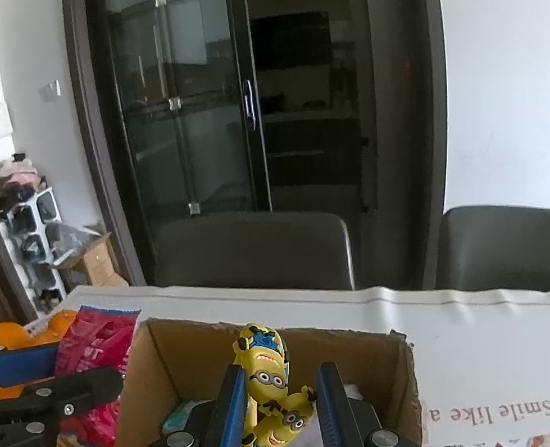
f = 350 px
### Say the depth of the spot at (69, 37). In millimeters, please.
1243 millimeters

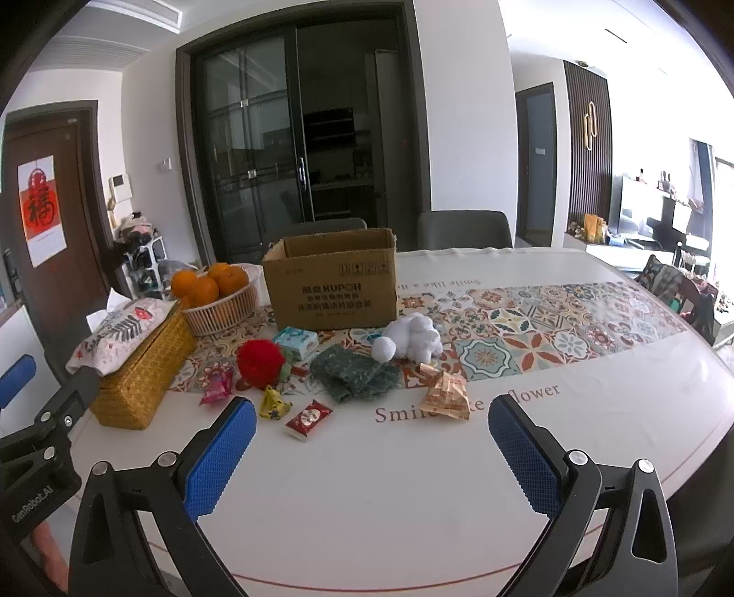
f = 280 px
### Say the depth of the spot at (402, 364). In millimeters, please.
434 millimeters

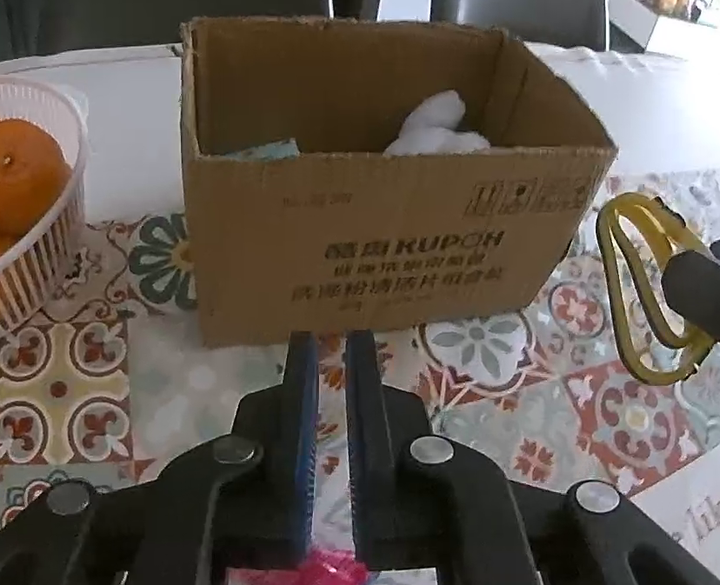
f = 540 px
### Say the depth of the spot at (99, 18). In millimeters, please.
514 millimeters

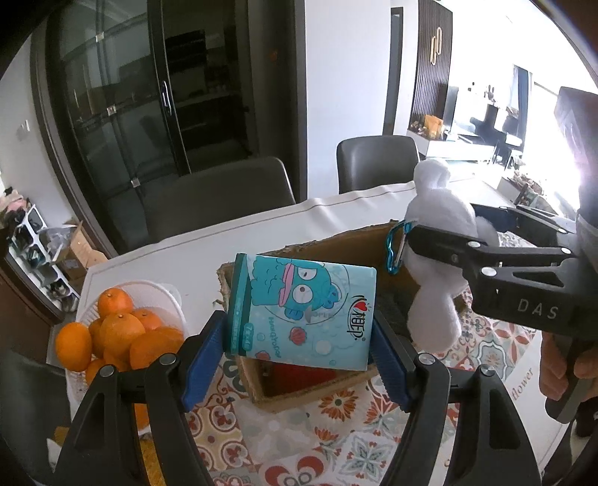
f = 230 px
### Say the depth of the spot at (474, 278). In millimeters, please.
78 millimeters

